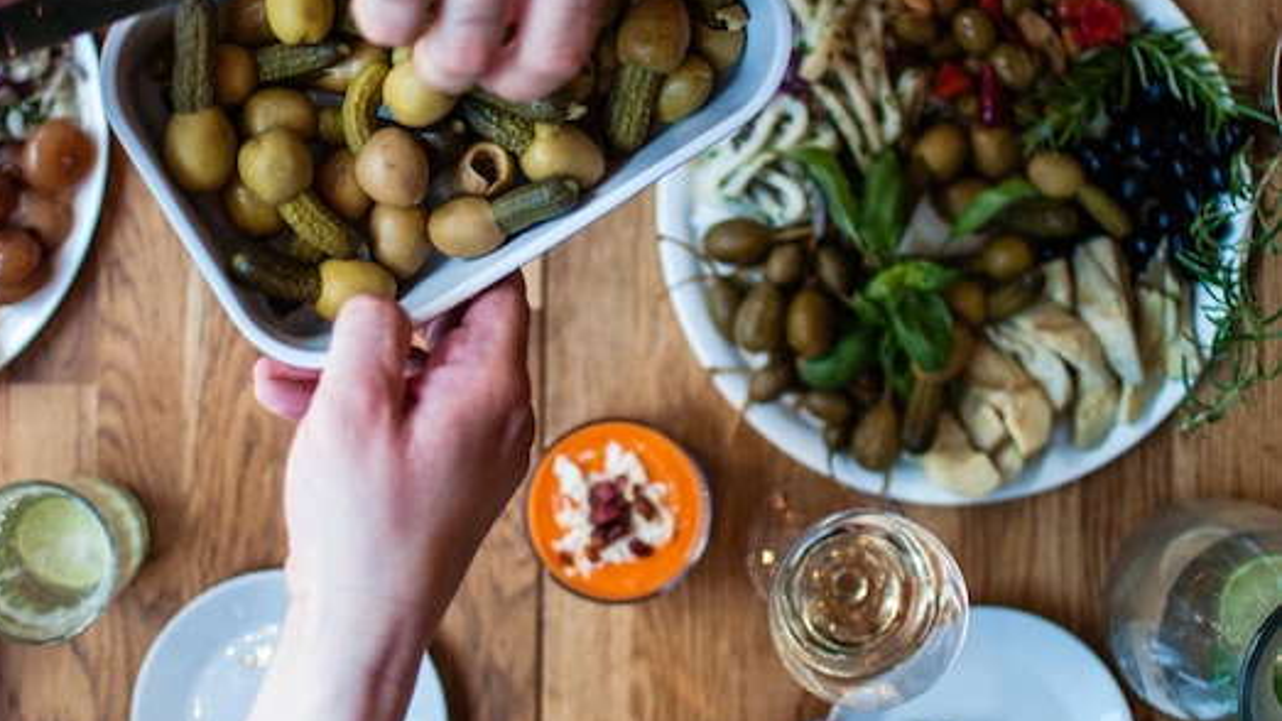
The ceramic plate at pixel x=704, y=212 vs the white ceramic dish at pixel x=464, y=275: is the first one farther from the camera?
A. Yes B. No
A. Yes
Point x=665, y=128 vs point x=785, y=204: is the first one farther from the camera?
A. Yes B. No
B. No
Give me the range from the camera to the stemmed glass at pixel x=859, y=599.
A. 22.7 in B. 35.1 in C. 14.7 in
B. 35.1 in
